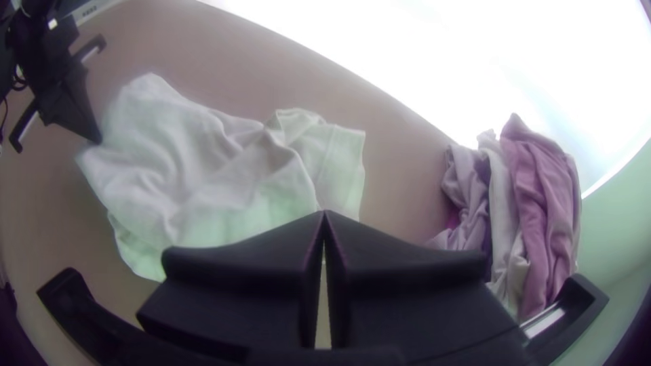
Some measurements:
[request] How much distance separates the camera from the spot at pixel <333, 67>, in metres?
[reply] 0.404 metres
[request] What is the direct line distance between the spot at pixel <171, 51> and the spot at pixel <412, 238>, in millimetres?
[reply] 483 millimetres
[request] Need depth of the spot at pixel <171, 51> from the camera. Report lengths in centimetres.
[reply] 32.0 centimetres
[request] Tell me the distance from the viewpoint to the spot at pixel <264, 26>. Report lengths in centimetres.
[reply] 43.2 centimetres
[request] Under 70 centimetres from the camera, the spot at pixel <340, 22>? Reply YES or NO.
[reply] YES
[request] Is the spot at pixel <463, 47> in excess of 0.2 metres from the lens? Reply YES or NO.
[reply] YES
